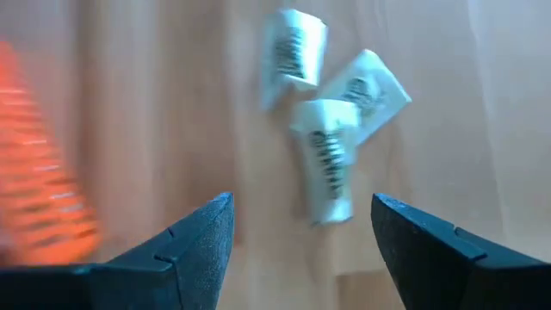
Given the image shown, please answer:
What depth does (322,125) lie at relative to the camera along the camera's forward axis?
14.0 centimetres

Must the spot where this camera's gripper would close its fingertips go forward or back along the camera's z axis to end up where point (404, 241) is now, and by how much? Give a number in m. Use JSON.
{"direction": "back", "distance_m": 0.026}

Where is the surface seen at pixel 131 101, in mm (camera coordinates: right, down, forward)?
(-80, -30, 150)

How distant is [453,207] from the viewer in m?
0.146

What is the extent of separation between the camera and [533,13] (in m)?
0.157

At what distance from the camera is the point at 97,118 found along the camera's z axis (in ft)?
0.489

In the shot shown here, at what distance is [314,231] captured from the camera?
14.4 cm

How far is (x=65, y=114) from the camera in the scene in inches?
5.86

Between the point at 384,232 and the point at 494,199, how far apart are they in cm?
9.4

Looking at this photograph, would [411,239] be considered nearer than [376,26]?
Yes

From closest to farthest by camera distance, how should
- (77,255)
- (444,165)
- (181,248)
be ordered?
(181,248), (77,255), (444,165)

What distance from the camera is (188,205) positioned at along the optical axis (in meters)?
0.145

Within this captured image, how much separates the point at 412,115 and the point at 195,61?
0.399 feet

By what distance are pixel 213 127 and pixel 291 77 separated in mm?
48

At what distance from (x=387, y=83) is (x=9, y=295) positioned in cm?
15.9

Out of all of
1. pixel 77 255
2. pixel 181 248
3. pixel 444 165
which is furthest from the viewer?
pixel 444 165

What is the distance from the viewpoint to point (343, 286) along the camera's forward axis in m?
0.141

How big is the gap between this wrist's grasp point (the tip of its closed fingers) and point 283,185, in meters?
0.038

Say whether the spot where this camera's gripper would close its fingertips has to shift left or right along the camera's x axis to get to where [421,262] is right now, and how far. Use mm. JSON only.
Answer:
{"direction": "right", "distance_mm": 28}

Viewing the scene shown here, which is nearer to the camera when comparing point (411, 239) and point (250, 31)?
point (411, 239)

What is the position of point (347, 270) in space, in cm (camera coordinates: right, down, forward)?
(3.4, 5.8, 14.2)

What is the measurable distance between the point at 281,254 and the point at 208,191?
0.050 metres

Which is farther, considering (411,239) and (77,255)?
(77,255)

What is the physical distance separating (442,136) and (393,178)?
0.036m

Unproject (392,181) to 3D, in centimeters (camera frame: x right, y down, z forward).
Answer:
(5.9, 1.3, 14.7)

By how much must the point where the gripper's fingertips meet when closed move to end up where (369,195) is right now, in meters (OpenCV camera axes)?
(0.036, 0.002, 0.037)

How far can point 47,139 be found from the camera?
14.5 cm
